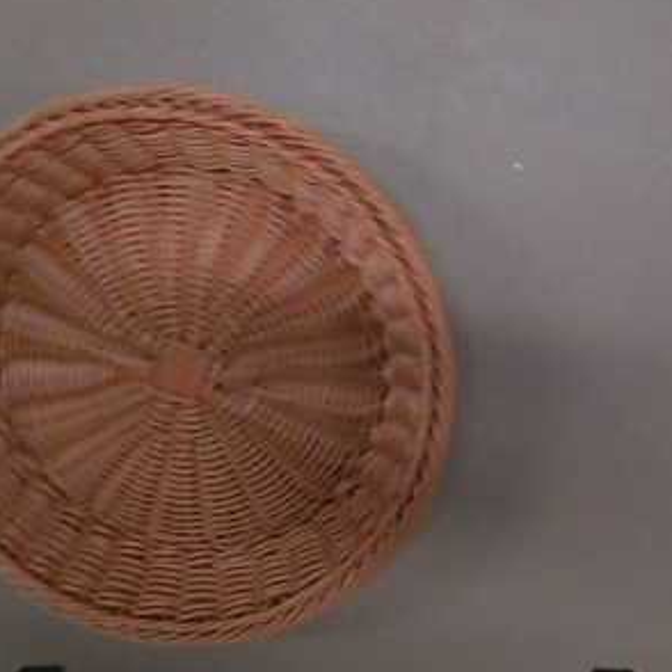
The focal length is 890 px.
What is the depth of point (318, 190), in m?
0.44
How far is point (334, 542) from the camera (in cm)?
49.6
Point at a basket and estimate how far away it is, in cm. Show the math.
Position in the image: (174, 339)
Edge pixels: (171, 90), (171, 641)
Size in the image = 641 - 90 = 551 px
Actual size: about 29.0 cm
Distance = focal length * actual size / size in the image = 890 * 29.0 / 551 = 46.8 cm
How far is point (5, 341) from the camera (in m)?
0.49
